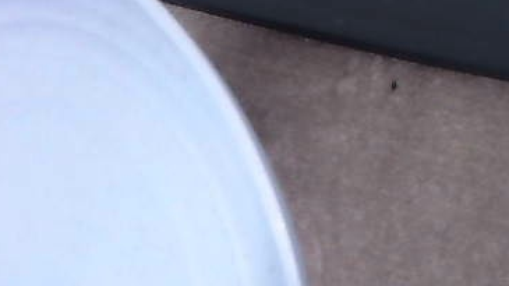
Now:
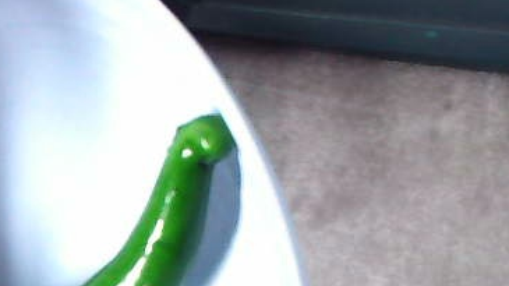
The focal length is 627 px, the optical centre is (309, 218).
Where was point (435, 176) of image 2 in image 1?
[330, 120]
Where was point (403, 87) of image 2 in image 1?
[314, 55]
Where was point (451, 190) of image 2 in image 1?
[340, 130]
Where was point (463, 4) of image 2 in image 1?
[361, 2]
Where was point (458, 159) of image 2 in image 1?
[347, 109]
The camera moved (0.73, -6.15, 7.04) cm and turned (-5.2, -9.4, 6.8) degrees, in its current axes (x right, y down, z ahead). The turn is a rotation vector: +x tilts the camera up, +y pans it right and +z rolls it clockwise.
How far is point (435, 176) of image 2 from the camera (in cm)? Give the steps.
Same point in image 1: (330, 120)
Lens distortion: small
Without the rotation = (330, 120) rotated by (5.2, 9.4, -6.8) degrees = (420, 50)
Parallax in y = 50 − 176 = -126 px
Pixels from centre = 50 − 218 = -168 px
Depth = (focal length × move down − pixels from centre × move ahead) ÷ parallax = (627 × (-6.15) − (-168) × 7.04) ÷ (-126) = (-3856.05 − (-1182.72)) ÷ (-126) = -2673.33 ÷ (-126) = 21.2 cm
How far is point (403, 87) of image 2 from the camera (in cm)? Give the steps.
Same point in image 1: (314, 55)
Lens distortion: small
Without the rotation = (314, 55) rotated by (5.2, 9.4, -6.8) degrees = (396, -16)
Parallax in y = -16 − 87 = -103 px
Pixels from centre = -16 − 218 = -234 px
Depth = (focal length × move down − pixels from centre × move ahead) ÷ parallax = (627 × (-6.15) − (-234) × 7.04) ÷ (-103) = (-3856.05 − (-1647.36)) ÷ (-103) = -2208.69 ÷ (-103) = 21.4 cm
